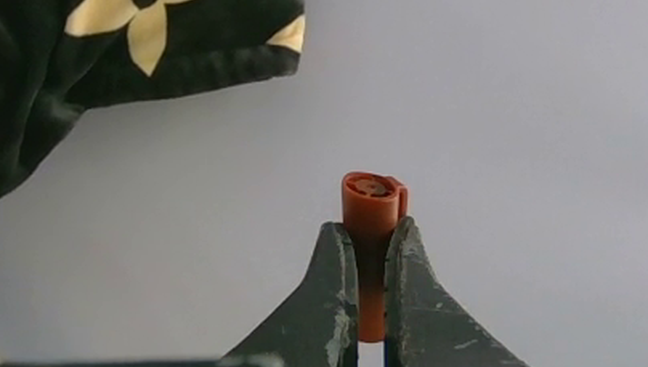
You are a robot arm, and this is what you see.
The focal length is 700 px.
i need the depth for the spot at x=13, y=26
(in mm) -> 622 mm
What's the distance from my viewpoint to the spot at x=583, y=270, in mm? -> 845 mm
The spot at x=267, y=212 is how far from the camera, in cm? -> 85.4 cm
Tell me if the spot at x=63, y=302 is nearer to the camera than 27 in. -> Nope
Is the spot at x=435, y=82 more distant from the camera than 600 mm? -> Yep
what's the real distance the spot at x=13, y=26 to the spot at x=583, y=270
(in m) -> 0.681 m
